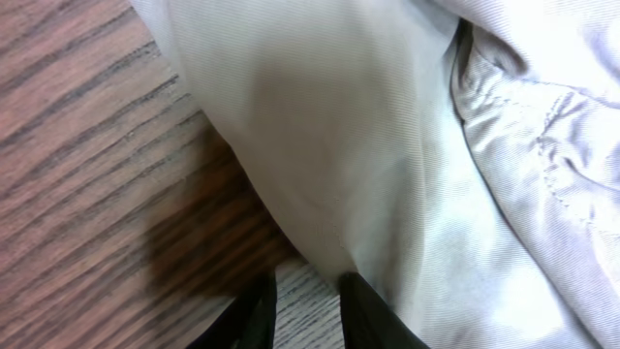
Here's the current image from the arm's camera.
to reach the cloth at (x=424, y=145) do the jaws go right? Yep.
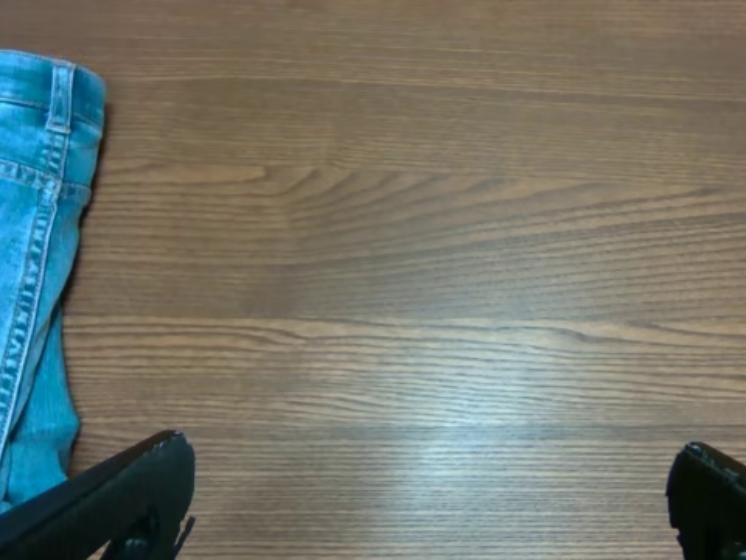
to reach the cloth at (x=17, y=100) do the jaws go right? Nope.
